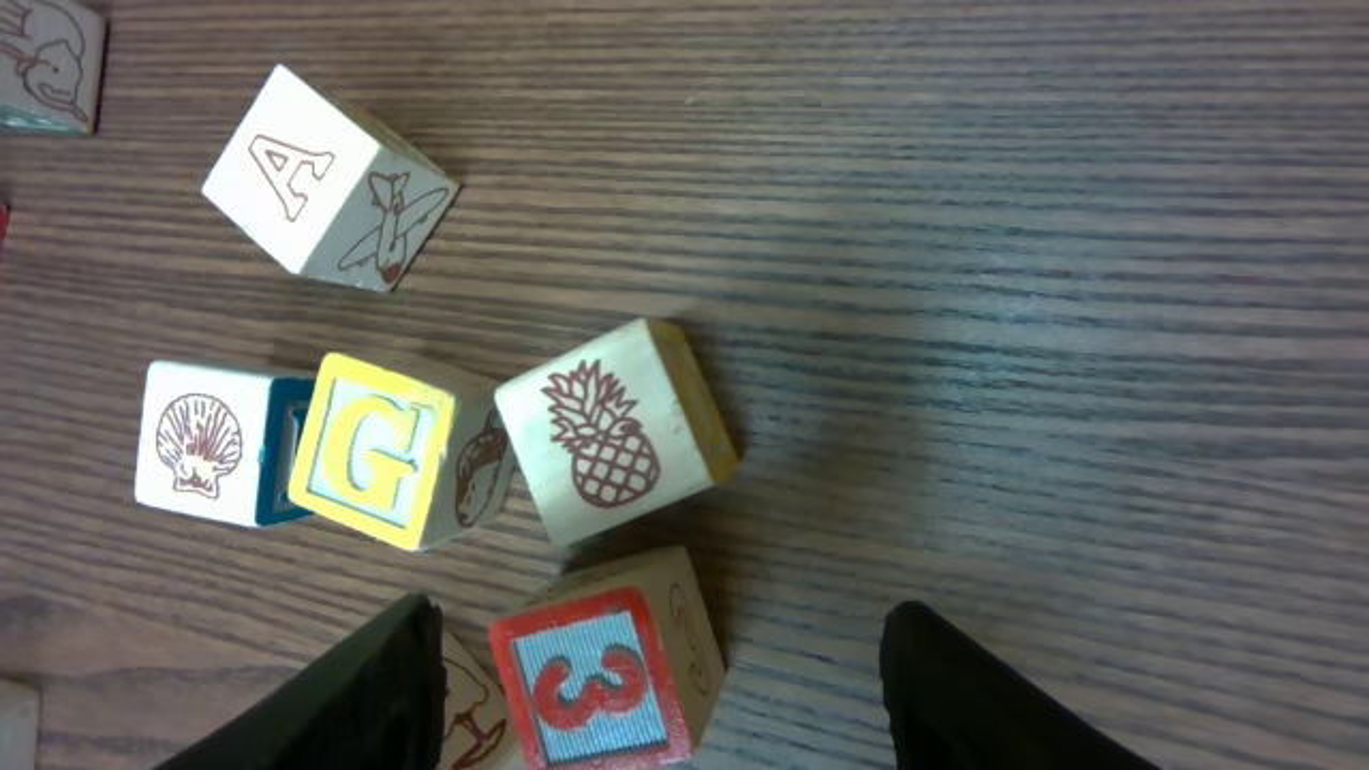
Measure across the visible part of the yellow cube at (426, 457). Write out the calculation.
Real span ≈ 4.1 cm
Edge pixels: (306, 424), (508, 480)
Span in pixels = sqrt((508 - 306)^2 + (480 - 424)^2) = 210 px
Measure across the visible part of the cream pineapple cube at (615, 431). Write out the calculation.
Real span ≈ 2.9 cm
Edge pixels: (580, 349), (649, 510)
Span in pixels = sqrt((649 - 580)^2 + (510 - 349)^2) = 175 px
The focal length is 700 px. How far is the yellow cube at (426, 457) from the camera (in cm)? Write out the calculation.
Distance from the camera = focal length * real span / span in pixels = 700 * 4.1 / 210 = 13.7 cm
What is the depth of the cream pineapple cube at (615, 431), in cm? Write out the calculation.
Distance from the camera = focal length * real span / span in pixels = 700 * 2.9 / 175 = 11.6 cm
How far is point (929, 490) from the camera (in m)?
0.13
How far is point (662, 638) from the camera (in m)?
0.12
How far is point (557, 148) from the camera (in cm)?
15.3
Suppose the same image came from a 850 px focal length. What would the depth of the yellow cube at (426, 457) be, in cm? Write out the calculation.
Distance from the camera = focal length * real span / span in pixels = 850 * 4.1 / 210 = 16.6 cm
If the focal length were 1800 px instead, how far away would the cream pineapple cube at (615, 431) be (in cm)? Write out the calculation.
Distance from the camera = focal length * real span / span in pixels = 1800 * 2.9 / 175 = 29.8 cm
